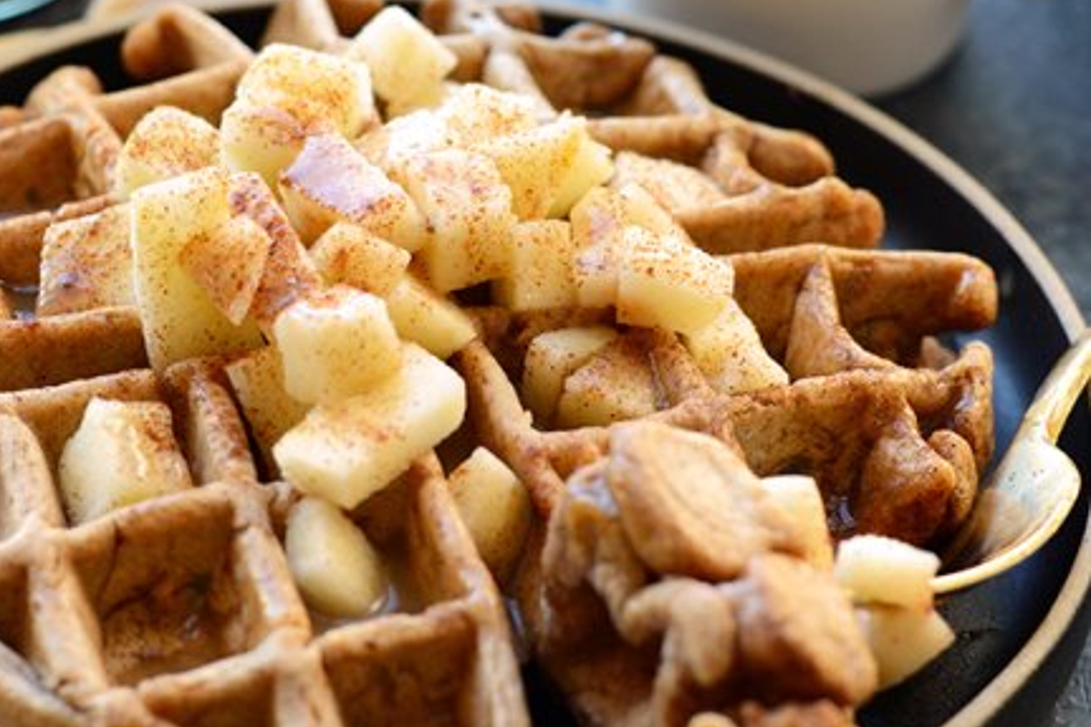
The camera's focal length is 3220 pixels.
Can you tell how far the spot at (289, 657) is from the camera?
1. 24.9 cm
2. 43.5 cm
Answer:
2.
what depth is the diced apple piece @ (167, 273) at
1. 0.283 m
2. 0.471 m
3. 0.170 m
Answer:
2.
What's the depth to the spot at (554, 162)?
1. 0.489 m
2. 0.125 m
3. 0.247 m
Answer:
1.
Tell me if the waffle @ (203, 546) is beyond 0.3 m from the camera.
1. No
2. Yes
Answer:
2.
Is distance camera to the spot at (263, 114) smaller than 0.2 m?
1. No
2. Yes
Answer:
1.
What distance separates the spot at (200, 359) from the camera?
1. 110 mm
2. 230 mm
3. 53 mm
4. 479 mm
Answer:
4.
